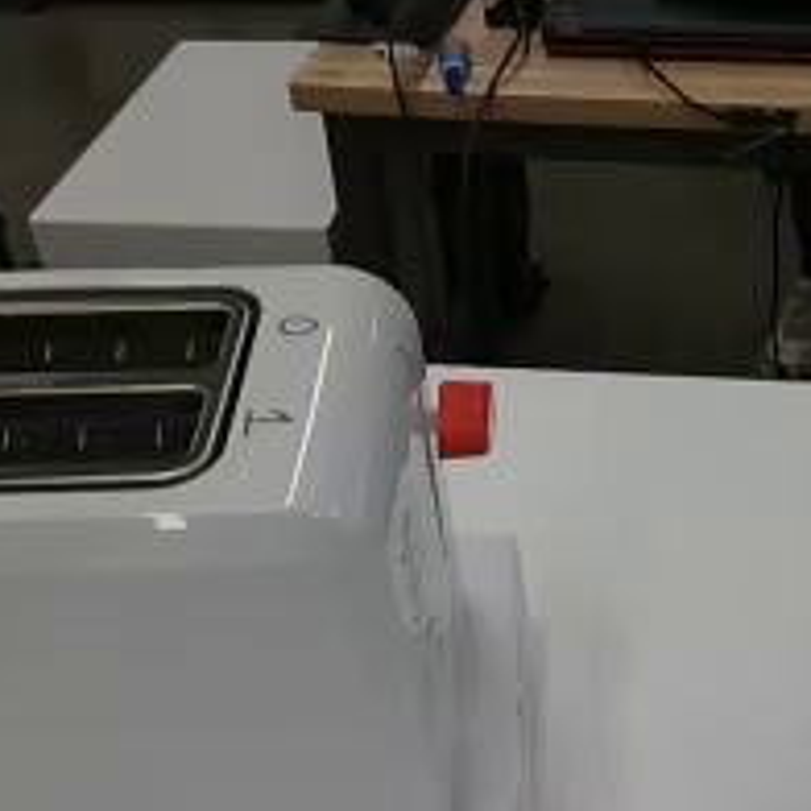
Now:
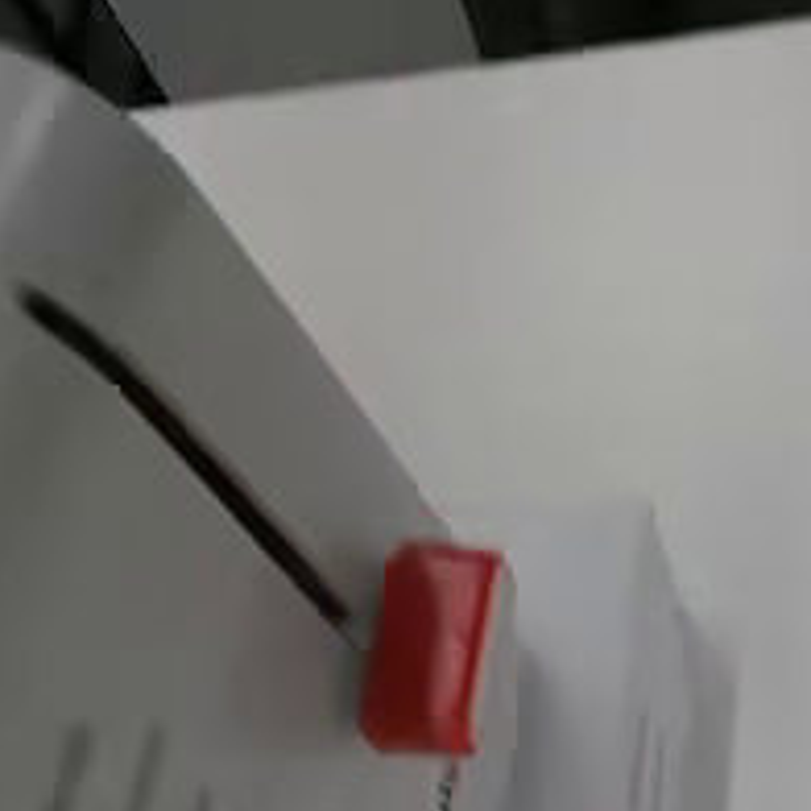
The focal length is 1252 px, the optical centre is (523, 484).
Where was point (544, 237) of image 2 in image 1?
hidden
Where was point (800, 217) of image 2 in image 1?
[615, 454]
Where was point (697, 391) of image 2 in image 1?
[550, 540]
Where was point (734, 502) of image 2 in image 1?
[568, 600]
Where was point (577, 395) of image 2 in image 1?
[477, 534]
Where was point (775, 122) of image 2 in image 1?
[603, 401]
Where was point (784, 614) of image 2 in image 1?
[593, 659]
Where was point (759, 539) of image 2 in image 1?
[581, 620]
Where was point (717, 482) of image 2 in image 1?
[559, 588]
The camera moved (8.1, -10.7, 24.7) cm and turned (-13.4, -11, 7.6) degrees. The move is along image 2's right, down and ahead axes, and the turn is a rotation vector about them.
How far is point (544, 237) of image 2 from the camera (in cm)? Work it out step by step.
Same point in image 1: hidden, so can't triangulate
Depth by eye ≈ 45.8 cm
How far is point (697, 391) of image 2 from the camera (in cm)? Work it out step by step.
Same point in image 1: (550, 540)
Lens distortion: small
Without the rotation = (550, 540) rotated by (13.4, 11, -7.6) degrees = (785, 221)
Shift in y = 221 - 391 = -170 px
Pixels from centre = 221 - 484 = -263 px
Depth = (focal length × move down - pixels from centre × move ahead) / shift = (1252 × (-10.7) - (-263) × 24.7) / (-170) = (-13396.4 - (-6496.1)) / (-170) = -6900.3 / (-170) = 40.6 cm
